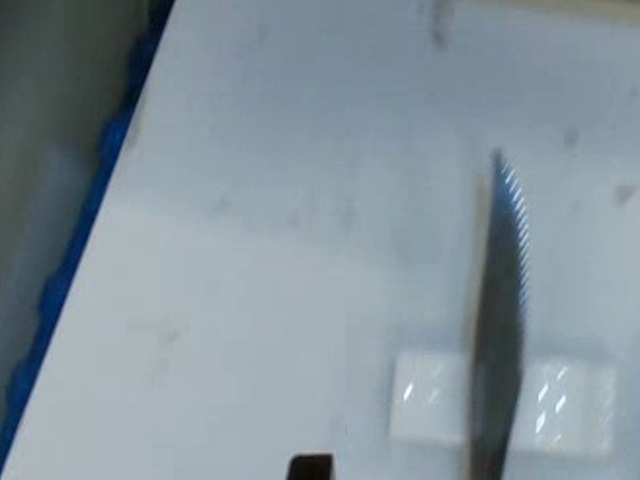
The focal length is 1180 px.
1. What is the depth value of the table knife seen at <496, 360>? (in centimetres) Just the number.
38.7
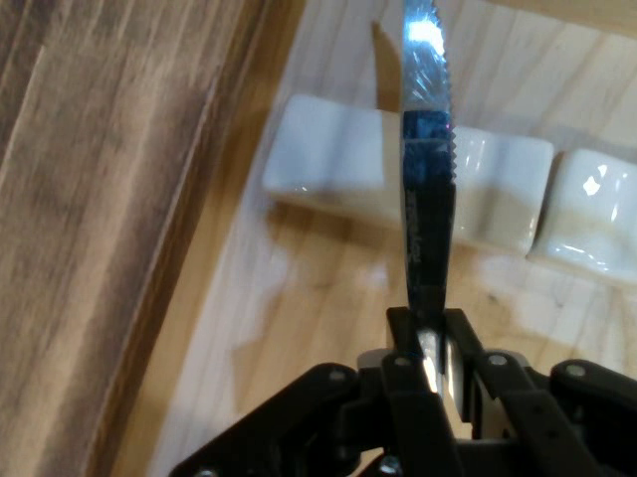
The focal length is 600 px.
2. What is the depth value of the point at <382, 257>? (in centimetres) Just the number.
24.6
